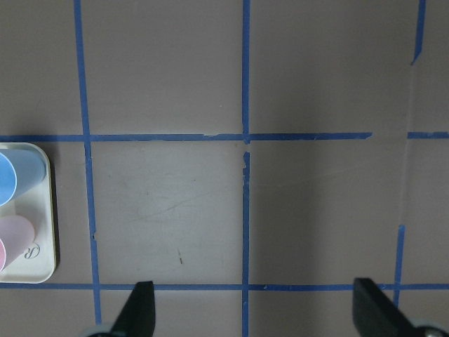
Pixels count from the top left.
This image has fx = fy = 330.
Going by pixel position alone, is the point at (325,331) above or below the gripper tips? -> below
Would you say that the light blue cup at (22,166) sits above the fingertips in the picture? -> yes
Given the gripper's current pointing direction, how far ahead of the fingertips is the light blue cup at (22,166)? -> 10.9 in
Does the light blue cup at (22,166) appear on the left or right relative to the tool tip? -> left
